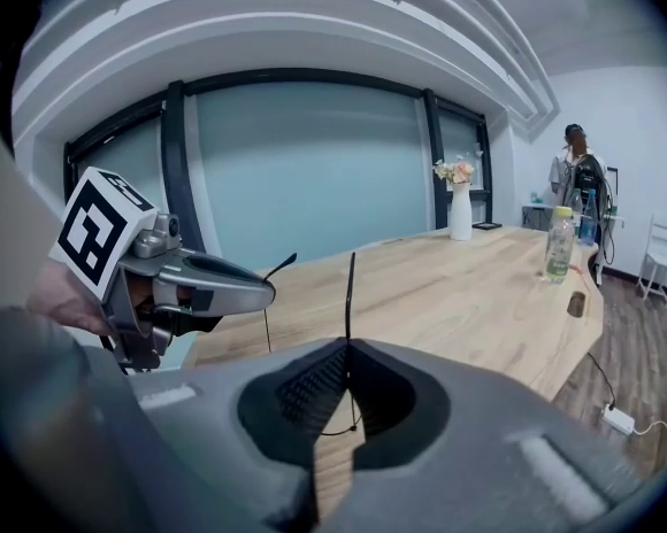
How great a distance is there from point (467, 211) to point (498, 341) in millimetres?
600

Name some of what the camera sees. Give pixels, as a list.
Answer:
- glasses [266, 323]

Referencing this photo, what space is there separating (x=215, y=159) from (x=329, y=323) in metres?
1.02

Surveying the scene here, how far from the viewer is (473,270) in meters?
0.39

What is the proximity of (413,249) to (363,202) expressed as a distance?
1.947ft

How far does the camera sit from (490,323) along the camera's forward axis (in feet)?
0.72

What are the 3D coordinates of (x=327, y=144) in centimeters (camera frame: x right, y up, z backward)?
(-4.6, 72.5, -89.8)

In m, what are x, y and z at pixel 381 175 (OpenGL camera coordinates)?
(0.318, 0.617, -1.059)

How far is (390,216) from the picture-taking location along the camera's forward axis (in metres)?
1.17

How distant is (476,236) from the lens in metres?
0.64

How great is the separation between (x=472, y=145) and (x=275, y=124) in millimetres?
1883

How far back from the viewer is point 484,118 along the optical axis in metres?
1.09

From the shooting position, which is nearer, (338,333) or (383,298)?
(338,333)

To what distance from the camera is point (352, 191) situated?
1034mm

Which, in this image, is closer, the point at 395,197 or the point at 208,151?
the point at 208,151

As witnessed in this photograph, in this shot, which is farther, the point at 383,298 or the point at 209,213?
the point at 209,213

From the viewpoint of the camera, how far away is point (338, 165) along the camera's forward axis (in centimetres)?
96.1

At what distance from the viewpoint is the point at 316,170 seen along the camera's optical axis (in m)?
0.93
